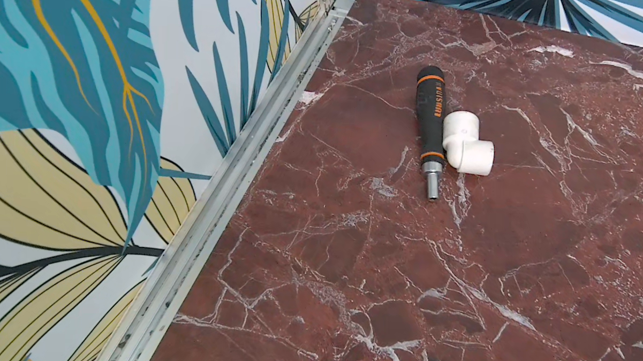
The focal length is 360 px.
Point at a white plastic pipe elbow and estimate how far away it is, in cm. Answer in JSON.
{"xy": [468, 152], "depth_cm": 36.7}
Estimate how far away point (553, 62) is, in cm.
45.6
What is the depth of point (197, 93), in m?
0.402
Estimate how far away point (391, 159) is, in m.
0.407
